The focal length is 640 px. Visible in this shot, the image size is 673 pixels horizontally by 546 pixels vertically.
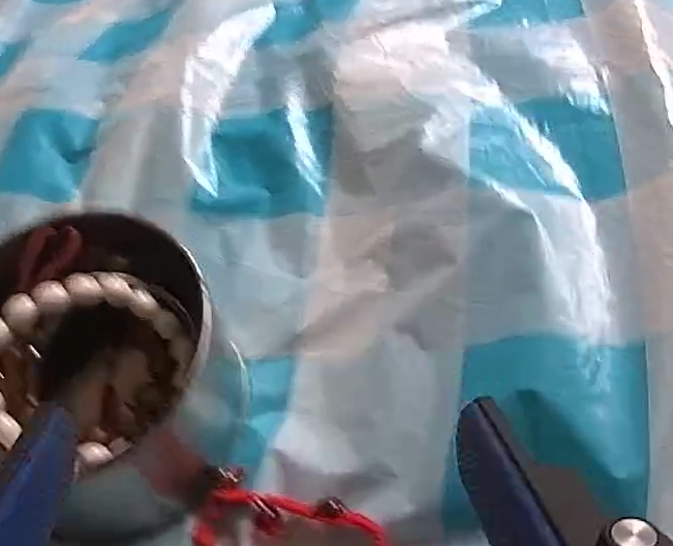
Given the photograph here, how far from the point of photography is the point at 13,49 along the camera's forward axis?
1.207ft

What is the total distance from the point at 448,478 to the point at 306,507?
0.04 meters

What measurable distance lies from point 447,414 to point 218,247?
0.11 metres

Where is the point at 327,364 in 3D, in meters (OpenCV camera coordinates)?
(-0.003, 0.029, 0.199)

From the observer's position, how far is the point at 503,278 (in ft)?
0.61

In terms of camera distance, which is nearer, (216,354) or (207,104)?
(216,354)

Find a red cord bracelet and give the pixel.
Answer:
(293, 541)

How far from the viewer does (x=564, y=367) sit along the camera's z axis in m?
0.17

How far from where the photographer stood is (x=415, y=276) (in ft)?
0.67

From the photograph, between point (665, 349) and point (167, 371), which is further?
point (167, 371)

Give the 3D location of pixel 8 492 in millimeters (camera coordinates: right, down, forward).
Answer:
(-49, 34, 83)

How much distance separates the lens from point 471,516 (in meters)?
0.16

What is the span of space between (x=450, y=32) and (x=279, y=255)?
0.14m

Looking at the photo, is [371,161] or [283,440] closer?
[283,440]

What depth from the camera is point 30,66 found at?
323 millimetres

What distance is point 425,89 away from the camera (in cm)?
24.8

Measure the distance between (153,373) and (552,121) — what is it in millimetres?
169

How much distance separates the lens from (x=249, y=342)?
210 millimetres
